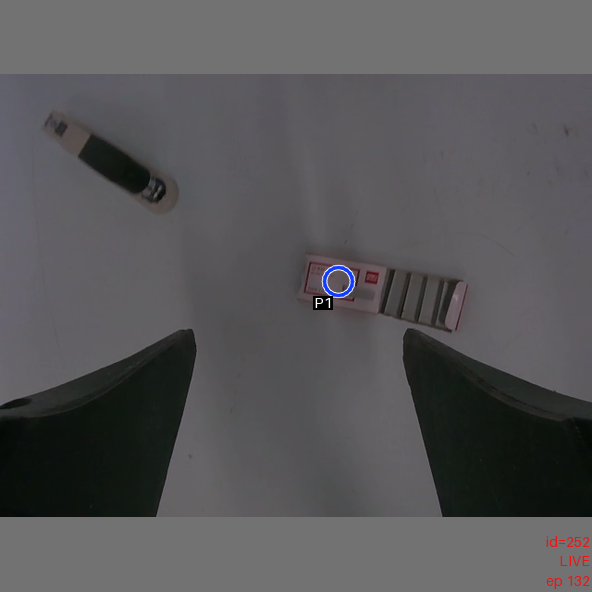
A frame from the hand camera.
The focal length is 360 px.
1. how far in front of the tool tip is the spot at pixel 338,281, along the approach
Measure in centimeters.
11.8 centimeters.
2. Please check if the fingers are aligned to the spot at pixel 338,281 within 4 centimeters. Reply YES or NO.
NO.
